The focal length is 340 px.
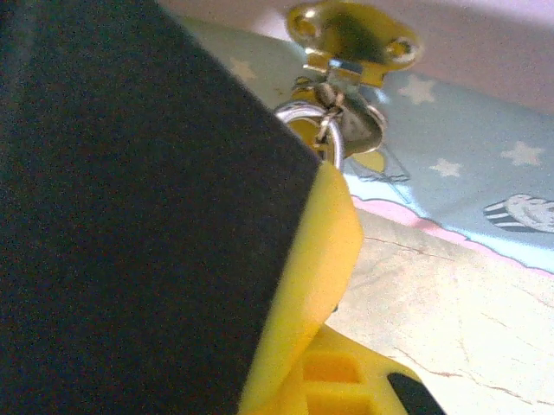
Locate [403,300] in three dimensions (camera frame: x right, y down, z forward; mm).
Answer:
(58, 41, 151)

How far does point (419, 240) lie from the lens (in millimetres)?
151

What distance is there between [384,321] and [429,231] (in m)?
0.047

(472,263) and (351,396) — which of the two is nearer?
(351,396)

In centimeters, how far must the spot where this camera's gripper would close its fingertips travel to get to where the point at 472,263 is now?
10.1

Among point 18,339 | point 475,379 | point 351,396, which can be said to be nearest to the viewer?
point 18,339

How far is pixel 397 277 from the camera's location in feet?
0.499

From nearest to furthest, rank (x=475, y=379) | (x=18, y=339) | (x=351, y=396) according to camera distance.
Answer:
(x=18, y=339) < (x=351, y=396) < (x=475, y=379)

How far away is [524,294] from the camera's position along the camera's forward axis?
142 mm

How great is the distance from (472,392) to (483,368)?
1.2cm

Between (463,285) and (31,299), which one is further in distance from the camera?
(463,285)

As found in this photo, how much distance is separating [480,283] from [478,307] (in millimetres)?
10

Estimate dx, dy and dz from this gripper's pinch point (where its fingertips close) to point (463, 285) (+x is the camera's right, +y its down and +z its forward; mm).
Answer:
(81, -2, 54)

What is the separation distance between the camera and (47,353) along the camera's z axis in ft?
0.105

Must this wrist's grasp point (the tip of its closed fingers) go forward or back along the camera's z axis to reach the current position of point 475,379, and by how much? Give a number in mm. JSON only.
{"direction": "forward", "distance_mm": 51}

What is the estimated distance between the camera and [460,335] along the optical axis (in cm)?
14.6

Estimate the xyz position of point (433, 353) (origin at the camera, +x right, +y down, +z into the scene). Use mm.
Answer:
(70, 63, 148)

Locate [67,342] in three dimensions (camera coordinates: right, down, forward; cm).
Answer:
(-2.0, 1.3, 3.3)

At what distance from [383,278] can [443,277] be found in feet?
0.083

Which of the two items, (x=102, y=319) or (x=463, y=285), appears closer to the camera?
(x=102, y=319)

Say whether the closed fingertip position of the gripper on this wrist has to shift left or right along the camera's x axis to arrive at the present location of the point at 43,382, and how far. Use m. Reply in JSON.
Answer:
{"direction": "left", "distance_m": 0.023}

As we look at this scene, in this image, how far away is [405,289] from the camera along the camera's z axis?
151mm

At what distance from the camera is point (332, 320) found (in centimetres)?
15.8

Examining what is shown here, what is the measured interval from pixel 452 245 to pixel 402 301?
0.033 m

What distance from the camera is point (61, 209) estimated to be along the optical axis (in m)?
0.032

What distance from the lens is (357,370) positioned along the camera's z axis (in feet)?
0.218
